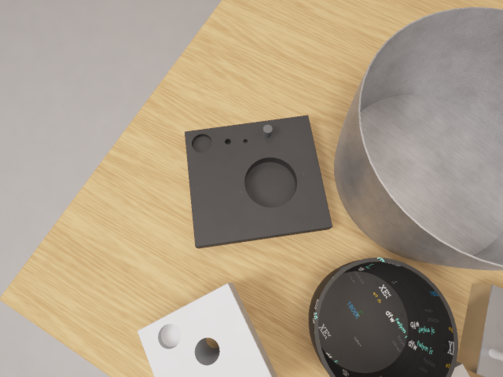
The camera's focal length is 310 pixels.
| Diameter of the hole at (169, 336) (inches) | 0.7 inches |
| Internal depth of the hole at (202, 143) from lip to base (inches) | 0.2 inches |
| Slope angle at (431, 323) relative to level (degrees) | 86 degrees |
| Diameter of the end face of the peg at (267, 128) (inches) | 0.4 inches |
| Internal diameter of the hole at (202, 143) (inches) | 0.8 inches |
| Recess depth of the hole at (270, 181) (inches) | 0.5 inches |
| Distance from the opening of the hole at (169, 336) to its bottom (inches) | 0.3 inches |
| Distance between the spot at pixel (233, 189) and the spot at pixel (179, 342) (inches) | 5.5 inches |
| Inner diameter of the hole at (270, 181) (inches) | 2.0 inches |
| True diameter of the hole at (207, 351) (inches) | 0.7 inches |
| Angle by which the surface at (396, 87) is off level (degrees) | 82 degrees |
